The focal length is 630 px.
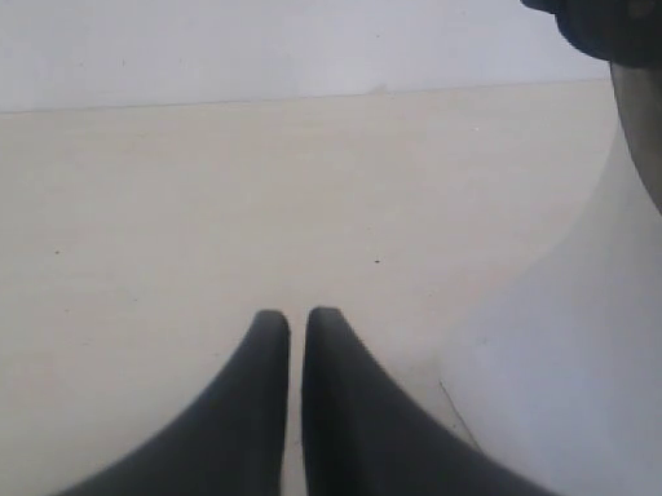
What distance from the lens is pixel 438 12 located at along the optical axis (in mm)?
625

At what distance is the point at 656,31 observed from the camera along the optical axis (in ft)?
0.597

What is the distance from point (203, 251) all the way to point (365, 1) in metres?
0.298

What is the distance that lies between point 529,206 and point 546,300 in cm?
23.6

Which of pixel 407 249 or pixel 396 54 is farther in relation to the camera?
pixel 396 54

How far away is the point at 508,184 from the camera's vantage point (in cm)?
56.6

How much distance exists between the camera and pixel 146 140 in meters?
0.552

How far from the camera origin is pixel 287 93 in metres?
0.629

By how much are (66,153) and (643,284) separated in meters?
0.439

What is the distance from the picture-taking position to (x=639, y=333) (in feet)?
0.929

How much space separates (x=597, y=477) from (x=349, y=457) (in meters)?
0.269

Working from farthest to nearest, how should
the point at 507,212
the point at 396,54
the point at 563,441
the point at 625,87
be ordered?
the point at 396,54 > the point at 507,212 > the point at 563,441 > the point at 625,87

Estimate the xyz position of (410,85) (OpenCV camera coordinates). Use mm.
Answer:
(84, -172, 672)

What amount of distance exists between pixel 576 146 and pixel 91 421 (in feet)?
1.646

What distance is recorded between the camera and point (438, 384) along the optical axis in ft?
1.293

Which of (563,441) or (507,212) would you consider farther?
(507,212)

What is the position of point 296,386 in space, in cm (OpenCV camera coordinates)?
(-0.6, 2.6, 11.9)

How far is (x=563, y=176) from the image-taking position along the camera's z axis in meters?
0.585

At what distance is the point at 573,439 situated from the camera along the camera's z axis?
30.3 cm

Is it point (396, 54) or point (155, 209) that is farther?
point (396, 54)

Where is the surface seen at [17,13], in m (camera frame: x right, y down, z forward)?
(-0.252, -0.188, 0.496)

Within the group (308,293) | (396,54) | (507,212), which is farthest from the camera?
(396,54)

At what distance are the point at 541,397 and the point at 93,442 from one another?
226 mm
